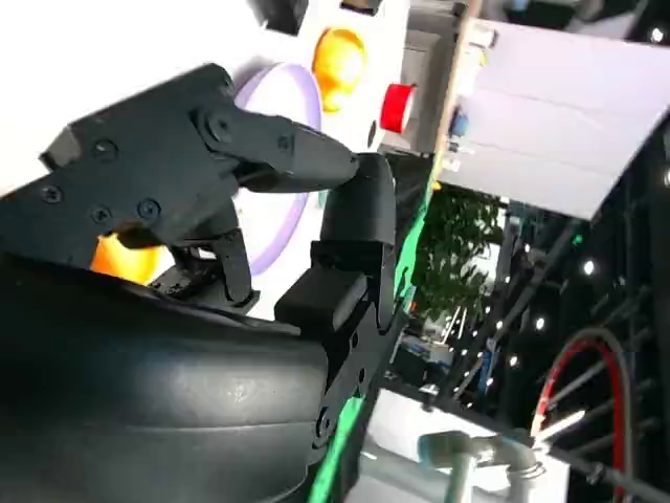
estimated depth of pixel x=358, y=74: 1.5 ft.
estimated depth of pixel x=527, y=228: 15.6 ft.
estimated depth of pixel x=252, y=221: 1.4 ft.
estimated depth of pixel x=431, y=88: 7.1 ft.
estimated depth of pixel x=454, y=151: 7.9 ft.
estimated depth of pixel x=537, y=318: 16.3 ft.
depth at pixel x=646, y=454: 10.8 ft.
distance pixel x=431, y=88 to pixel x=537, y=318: 12.4 ft.
